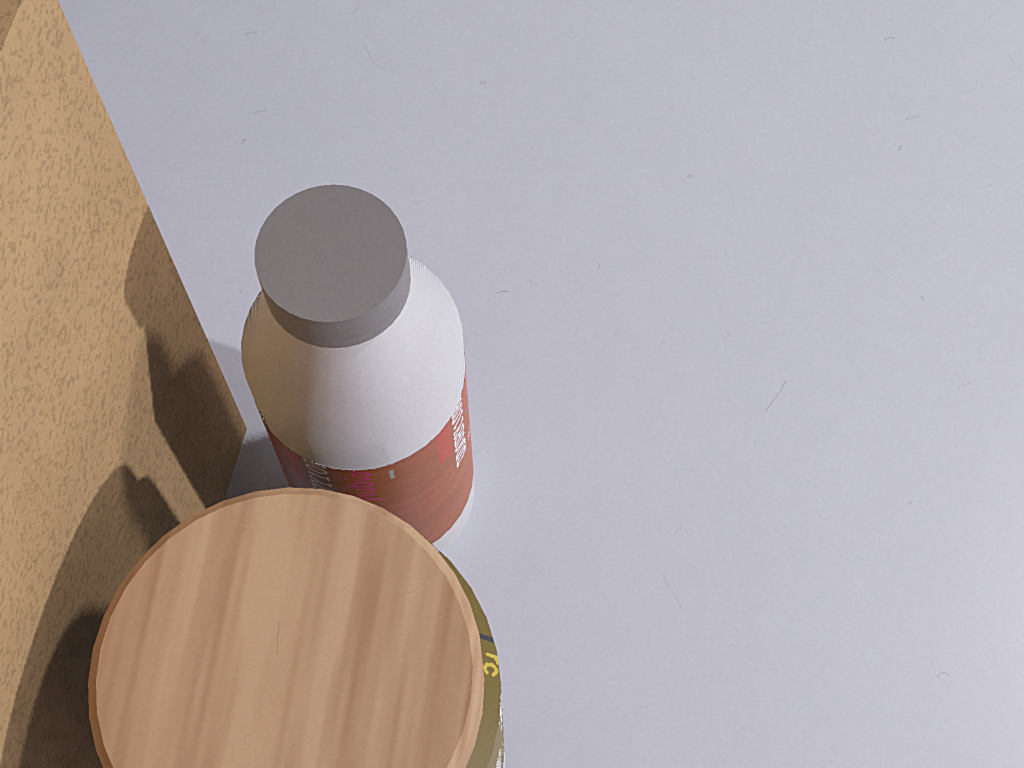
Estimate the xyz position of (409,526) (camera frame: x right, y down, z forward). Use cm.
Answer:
(-2.1, 2.9, 33.7)

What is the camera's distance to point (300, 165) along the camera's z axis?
0.50 m

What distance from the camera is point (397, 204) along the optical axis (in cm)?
49.8

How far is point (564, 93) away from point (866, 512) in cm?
15.8

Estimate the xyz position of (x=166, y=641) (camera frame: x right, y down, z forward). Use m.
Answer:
(-0.068, 0.051, 0.327)

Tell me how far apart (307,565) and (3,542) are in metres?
0.06

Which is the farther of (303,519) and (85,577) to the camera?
(85,577)

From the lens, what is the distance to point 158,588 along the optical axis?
331mm

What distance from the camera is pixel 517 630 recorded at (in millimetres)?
450

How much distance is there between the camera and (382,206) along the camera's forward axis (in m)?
0.33

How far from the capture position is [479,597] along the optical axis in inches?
17.85

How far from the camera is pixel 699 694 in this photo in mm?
443

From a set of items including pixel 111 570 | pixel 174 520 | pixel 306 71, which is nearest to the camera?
pixel 111 570

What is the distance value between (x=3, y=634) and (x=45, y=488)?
1.14 inches

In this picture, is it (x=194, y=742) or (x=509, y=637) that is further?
(x=509, y=637)

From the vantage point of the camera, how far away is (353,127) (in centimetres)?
50.8

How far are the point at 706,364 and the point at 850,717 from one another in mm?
107
